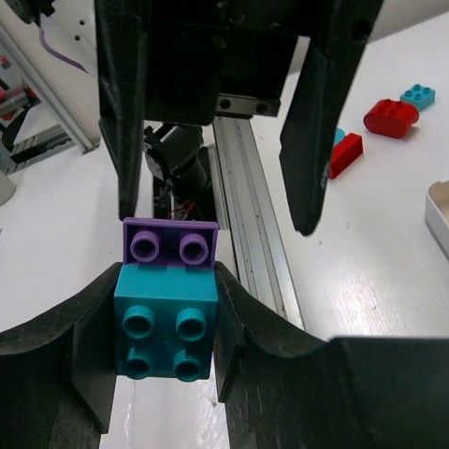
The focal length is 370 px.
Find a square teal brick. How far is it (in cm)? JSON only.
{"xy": [165, 304], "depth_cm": 10.9}
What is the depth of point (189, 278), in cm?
11.8
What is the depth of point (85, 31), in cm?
44.9
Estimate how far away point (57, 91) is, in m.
0.781
